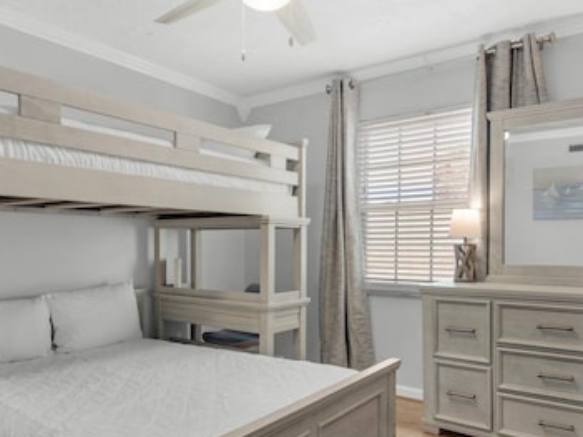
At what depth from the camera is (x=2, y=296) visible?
117 inches

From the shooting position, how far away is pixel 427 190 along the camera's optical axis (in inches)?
150

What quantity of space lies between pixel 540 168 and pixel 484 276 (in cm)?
76

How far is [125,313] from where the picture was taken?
130 inches

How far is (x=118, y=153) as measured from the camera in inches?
89.7

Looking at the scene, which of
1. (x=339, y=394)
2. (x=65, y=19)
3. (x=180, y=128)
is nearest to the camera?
(x=339, y=394)

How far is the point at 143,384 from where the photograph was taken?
88.9 inches

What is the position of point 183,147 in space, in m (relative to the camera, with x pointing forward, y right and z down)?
(2.61, -0.56, -0.36)

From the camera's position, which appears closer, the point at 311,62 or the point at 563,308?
the point at 563,308

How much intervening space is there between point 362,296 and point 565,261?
1455 mm

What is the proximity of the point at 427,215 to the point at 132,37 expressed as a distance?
7.94ft

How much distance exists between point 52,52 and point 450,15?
98.9 inches

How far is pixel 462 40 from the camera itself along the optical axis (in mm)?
3513

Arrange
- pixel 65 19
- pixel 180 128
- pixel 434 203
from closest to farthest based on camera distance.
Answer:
pixel 180 128 → pixel 65 19 → pixel 434 203

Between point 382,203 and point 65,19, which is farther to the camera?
point 382,203

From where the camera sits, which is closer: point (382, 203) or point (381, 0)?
point (381, 0)

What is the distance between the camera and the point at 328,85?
13.8ft

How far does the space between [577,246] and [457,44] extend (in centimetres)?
158

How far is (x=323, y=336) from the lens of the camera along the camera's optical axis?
158 inches

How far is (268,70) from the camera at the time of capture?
13.4ft

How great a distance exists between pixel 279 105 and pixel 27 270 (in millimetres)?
2502

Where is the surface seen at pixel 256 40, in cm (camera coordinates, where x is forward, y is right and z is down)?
(348, -24, -118)

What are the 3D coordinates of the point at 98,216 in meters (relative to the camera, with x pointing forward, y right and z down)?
(3.55, -1.37, 0.00)
